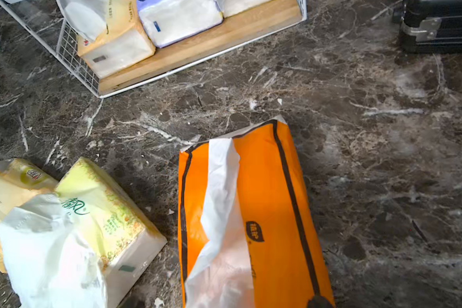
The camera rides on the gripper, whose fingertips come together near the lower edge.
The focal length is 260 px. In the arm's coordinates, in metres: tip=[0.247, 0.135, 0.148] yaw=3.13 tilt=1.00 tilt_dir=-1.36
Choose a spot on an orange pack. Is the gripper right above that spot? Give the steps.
Orange pack: pixel (288, 268)
Where the gripper would land: (255, 306)
Gap right in the image: about 0.020 m
Gap up in the image: about 0.018 m
Image right, in the arm's axes = (cos(yaw), sin(yaw)) = (cos(3.13), sin(3.13)) = (-1.000, 0.012)
Image up, in the arm's axes = (-sin(yaw), cos(yaw)) = (-0.012, -1.000)
Move = gap right * image right + gap up * image up = 0.020 * (-1.000, 0.012) + 0.018 * (-0.012, -1.000) = (-0.020, -0.018) m
New position = tip + move = (0.247, 0.135) + (-0.020, -0.018) = (0.227, 0.117) m
Distance to move = sqrt((-0.020)^2 + (-0.018)^2) = 0.027 m
Lined up (within 0.02 m)? 0.027 >= 0.02, so no
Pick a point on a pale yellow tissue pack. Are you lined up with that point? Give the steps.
Pale yellow tissue pack: pixel (8, 182)
Where the gripper would land: (255, 306)
Gap right in the image: about -0.283 m
Gap up in the image: about 0.114 m
Image right, in the arm's axes = (cos(yaw), sin(yaw)) = (cos(3.13), sin(3.13)) = (-1.000, 0.012)
Image up, in the arm's axes = (-sin(yaw), cos(yaw)) = (-0.012, -1.000)
Move = gap right * image right + gap up * image up = -0.283 * (-1.000, 0.012) + 0.114 * (-0.012, -1.000) = (0.282, -0.117) m
New position = tip + move = (0.247, 0.135) + (0.282, -0.117) = (0.529, 0.018) m
Distance to move = sqrt(0.282^2 + (-0.117)^2) = 0.305 m
Lined up (within 0.02 m)? 0.305 >= 0.02, so no
